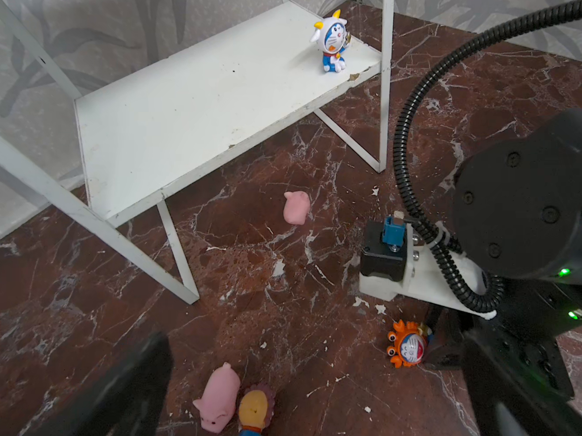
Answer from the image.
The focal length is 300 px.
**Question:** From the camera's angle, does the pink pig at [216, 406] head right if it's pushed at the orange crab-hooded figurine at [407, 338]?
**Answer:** yes

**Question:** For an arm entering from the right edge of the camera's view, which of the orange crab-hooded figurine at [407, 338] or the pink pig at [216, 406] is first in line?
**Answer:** the orange crab-hooded figurine

